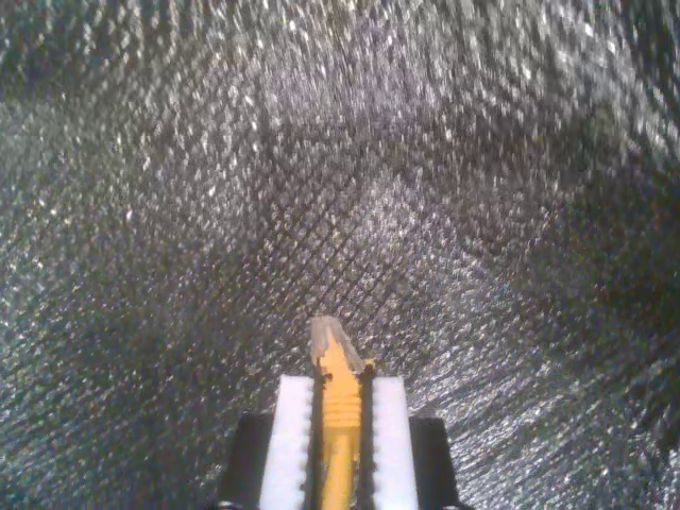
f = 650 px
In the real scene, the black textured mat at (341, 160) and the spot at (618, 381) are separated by 184 millimetres, point to point.
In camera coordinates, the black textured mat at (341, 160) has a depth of 340 millimetres.
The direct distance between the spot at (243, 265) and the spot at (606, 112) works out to 206 millimetres.
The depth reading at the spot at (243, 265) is 339 millimetres.
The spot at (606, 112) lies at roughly 341 millimetres from the camera.
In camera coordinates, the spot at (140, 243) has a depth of 339 millimetres.
